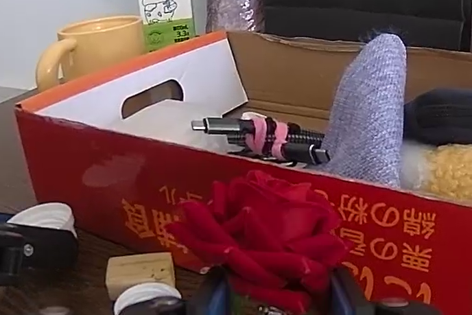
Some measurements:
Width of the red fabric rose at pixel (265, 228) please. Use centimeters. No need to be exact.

5

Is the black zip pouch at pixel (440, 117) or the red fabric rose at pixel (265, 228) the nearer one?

red fabric rose

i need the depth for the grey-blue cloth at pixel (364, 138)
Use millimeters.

229

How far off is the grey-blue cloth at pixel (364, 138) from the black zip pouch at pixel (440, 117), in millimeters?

39

